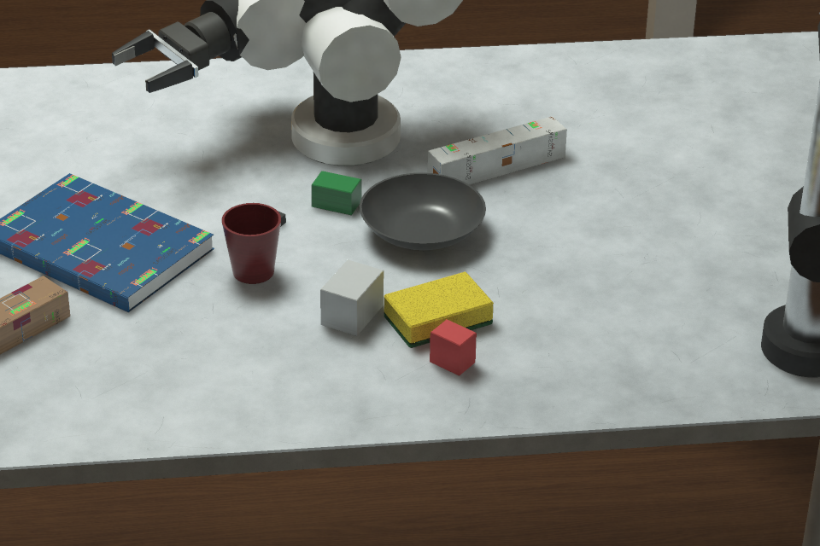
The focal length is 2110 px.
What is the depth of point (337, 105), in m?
2.705
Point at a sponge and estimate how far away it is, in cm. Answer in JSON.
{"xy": [437, 307], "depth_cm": 242.7}
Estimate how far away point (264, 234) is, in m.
2.464
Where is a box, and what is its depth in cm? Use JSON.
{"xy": [352, 298], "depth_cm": 240.6}
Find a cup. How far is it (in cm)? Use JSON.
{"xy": [252, 241], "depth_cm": 246.6}
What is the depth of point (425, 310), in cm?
242.2
